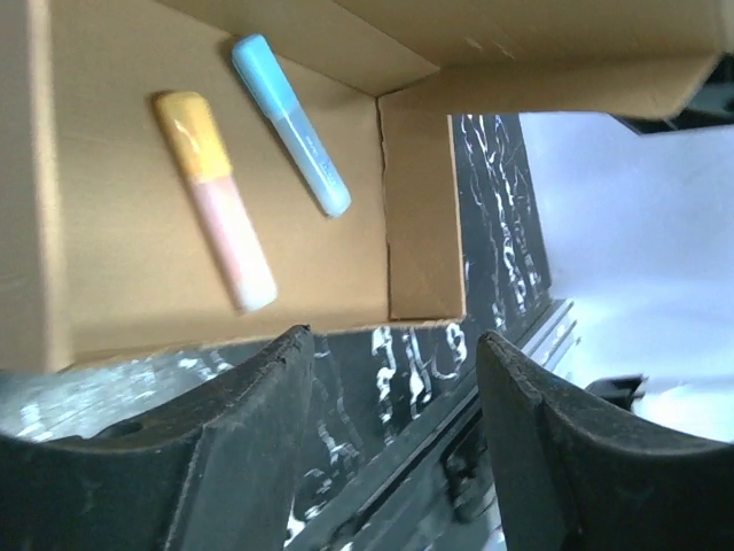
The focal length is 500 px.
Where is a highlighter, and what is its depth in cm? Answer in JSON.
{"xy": [188, 123], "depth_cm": 24.7}
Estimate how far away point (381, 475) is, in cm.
36.9
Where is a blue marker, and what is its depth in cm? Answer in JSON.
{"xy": [256, 63], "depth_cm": 28.1}
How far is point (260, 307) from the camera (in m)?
0.28
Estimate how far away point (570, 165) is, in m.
0.66
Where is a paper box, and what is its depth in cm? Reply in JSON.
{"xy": [107, 284], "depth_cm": 22.3}
